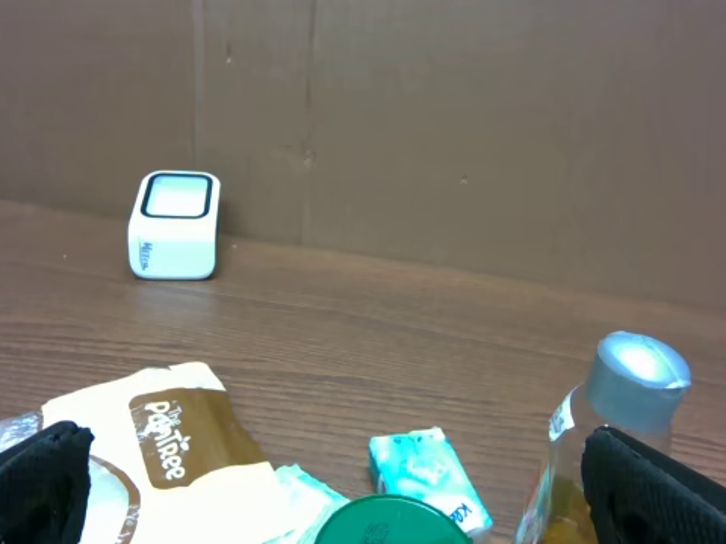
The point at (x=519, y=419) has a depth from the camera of 381 mm.
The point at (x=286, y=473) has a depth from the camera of 279 mm.
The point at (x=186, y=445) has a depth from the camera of 275 mm.
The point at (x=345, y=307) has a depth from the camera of 511 mm.
